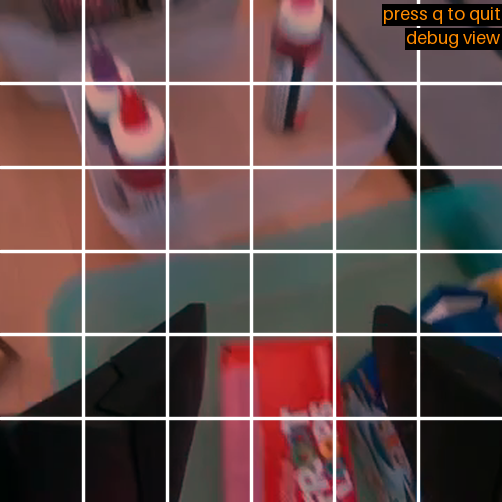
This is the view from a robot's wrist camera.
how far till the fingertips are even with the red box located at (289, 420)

0.014m

